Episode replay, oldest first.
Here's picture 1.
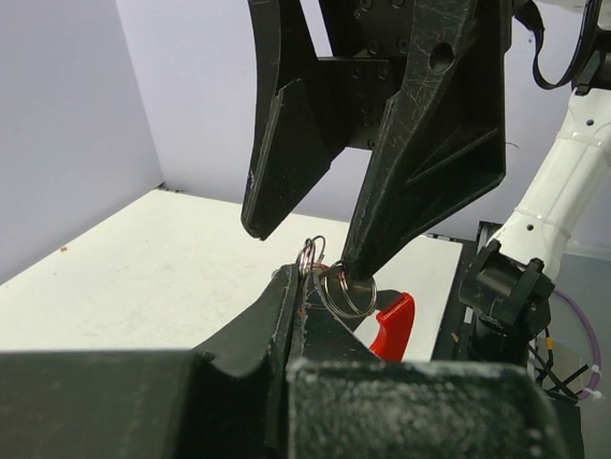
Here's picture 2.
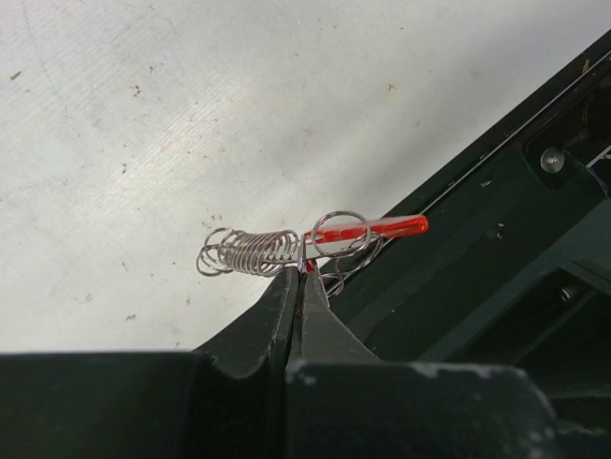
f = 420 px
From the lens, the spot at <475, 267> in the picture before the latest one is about 17.8 in away.
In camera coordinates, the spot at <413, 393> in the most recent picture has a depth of 1.2 in.
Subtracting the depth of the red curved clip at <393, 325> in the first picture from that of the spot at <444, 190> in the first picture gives -1.4 in.
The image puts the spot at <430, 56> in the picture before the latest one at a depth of 5.0 in.
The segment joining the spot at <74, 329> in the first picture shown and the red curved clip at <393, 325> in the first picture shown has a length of 22.4 in.
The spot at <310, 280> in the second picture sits 5.1 in from the camera.
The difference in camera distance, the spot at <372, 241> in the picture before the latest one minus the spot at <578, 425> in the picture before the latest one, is -11.0 in.
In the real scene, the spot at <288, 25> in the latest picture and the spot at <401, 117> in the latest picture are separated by 6.0 in, point to point.
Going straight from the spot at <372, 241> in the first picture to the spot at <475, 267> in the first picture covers 13.5 in.
